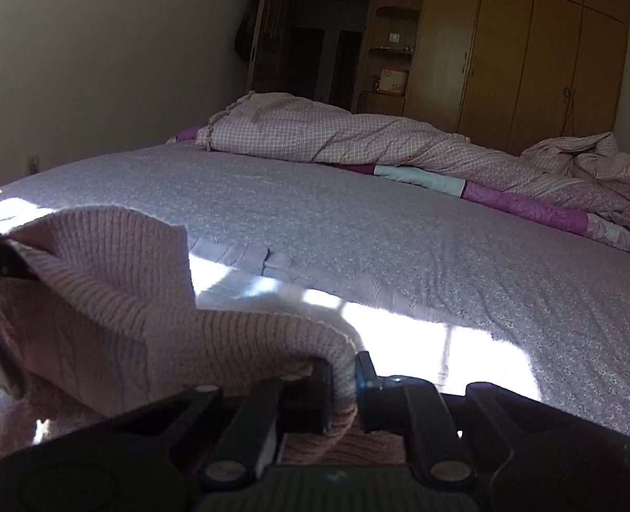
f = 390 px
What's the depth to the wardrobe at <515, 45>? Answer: about 224cm
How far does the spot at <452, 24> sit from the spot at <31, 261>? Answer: about 300cm
